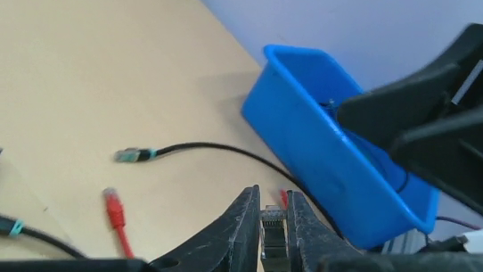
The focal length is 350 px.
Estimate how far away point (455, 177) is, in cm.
16.9
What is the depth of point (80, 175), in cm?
33.7
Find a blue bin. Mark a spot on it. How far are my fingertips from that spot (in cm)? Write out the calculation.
Where the fingertips would meet: pixel (274, 195), depth ≈ 14.9 cm
Blue bin: pixel (353, 178), depth ≈ 53.8 cm
Ahead = object depth - fingertip depth = 53.8 - 14.9 = 38.9 cm
Right of the fingertips ≈ 10.7 cm
Down from the fingertips ≈ 1.6 cm
Distance = sqrt(ahead^2 + right^2 + down^2) = sqrt(38.9^2 + 10.7^2 + 1.6^2) = 40.4 cm
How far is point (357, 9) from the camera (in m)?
0.73
